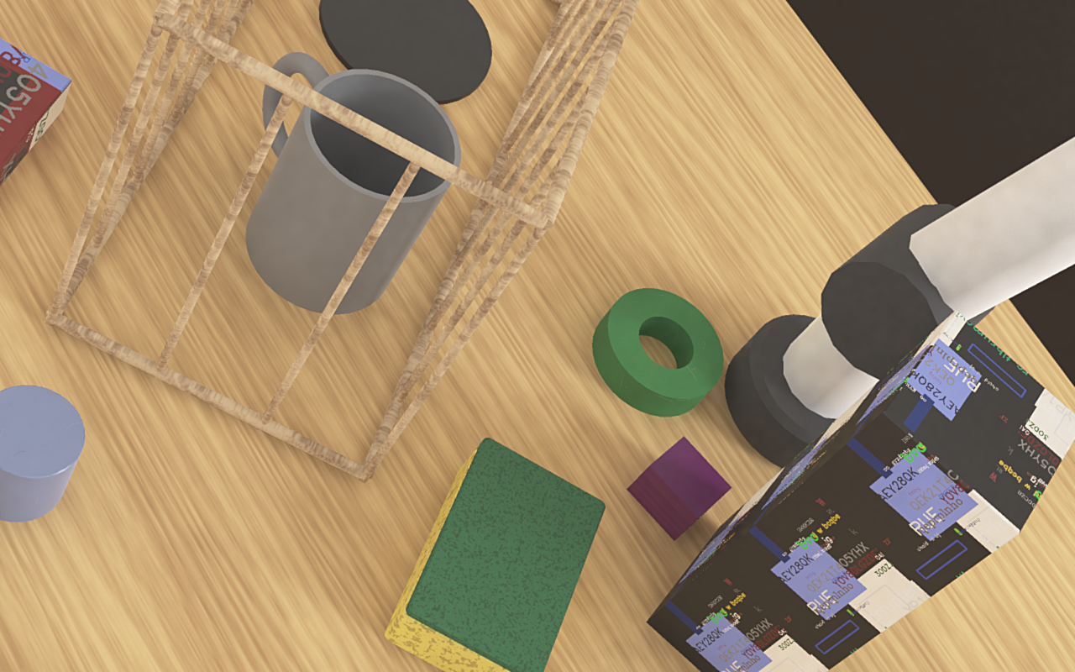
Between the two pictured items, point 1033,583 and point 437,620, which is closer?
point 437,620

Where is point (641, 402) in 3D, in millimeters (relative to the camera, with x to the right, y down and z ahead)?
(53, 34, 904)

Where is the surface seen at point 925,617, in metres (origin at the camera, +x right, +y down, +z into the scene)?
(0.202, 0.146, 0.914)

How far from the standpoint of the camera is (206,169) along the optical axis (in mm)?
878

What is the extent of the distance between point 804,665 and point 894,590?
78 millimetres

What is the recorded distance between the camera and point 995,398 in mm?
715

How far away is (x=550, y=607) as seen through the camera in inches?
30.83

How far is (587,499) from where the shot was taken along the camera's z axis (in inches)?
32.40

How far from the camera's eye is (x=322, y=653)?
764 mm

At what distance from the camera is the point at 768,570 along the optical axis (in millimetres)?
772

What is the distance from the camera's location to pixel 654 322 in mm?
928

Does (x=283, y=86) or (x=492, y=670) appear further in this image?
(x=492, y=670)

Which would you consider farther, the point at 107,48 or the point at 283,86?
the point at 107,48

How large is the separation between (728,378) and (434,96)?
0.728 ft

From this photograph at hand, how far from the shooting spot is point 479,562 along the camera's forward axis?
781mm

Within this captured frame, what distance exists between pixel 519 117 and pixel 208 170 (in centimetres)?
18.7

